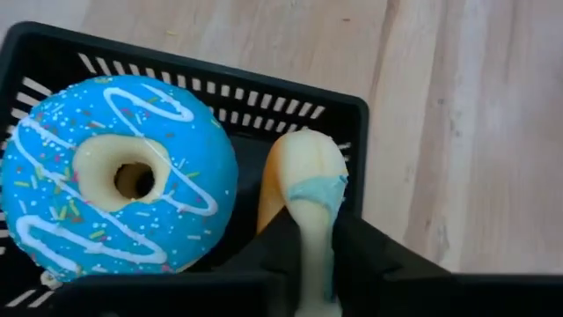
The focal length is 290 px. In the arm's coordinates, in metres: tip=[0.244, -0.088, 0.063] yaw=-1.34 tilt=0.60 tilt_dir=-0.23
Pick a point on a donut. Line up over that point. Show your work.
Donut: at (120, 170)
Where the gripper would land: (265, 212)
Error right in the picture ≈ -0.072 m
Error up in the picture ≈ 0.017 m
Picture right, in the arm's axes = (cos(yaw), sin(yaw)) = (cos(-1.34), sin(-1.34)) = (0.229, -0.973)
Picture up, in the arm's axes = (-sin(yaw), cos(yaw)) = (0.973, 0.229)
Move = error right × picture right + error up × picture up = -0.072 × (0.229, -0.973) + 0.017 × (0.973, 0.229) = (0.000, 0.074) m
Goal = tip + move = (0.244, -0.088) + (0.000, 0.074) = (0.244, -0.014) m
Length of the move = √(0.000² + 0.074²) = 0.074 m
Lined up to begin with (within 0.02 m)? 0.074 ≥ 0.02, so no
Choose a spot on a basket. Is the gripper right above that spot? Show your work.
Basket: at (262, 106)
Where the gripper would land: (265, 212)
Error right in the picture ≈ -0.009 m
Error up in the picture ≈ 0.058 m
Picture right, in the arm's axes = (cos(yaw), sin(yaw)) = (cos(-1.34), sin(-1.34)) = (0.229, -0.973)
Picture up, in the arm's axes = (-sin(yaw), cos(yaw)) = (0.973, 0.229)
Move = error right × picture right + error up × picture up = -0.009 × (0.229, -0.973) + 0.058 × (0.973, 0.229) = (0.054, 0.022) m
Goal = tip + move = (0.244, -0.088) + (0.054, 0.022) = (0.298, -0.066) m
Length of the move = √(0.054² + 0.022²) = 0.058 m
Lined up (within 0.02 m)? 0.058 ≥ 0.02, so no
